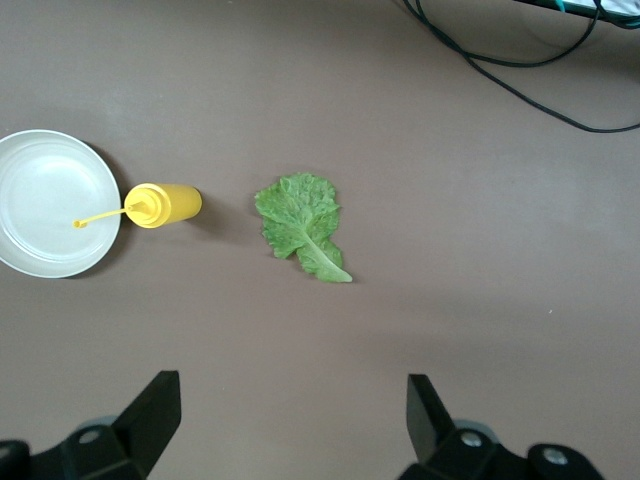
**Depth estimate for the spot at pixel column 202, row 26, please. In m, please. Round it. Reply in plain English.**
Measured from the camera, the spot at pixel column 202, row 26 is 0.52 metres away.

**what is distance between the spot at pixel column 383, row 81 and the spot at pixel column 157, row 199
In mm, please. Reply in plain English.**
A straight line from the spot at pixel column 383, row 81 to the spot at pixel column 157, row 199 would be 341 millimetres long.

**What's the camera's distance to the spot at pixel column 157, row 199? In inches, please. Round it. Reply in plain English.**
Looking through the camera, the spot at pixel column 157, row 199 is about 16 inches away.

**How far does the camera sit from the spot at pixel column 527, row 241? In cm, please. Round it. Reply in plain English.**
The camera sees the spot at pixel column 527, row 241 at a depth of 57 centimetres.

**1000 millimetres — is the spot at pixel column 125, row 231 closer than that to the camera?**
Yes

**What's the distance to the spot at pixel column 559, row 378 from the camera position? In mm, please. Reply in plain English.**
From the lens, the spot at pixel column 559, row 378 is about 602 millimetres away.

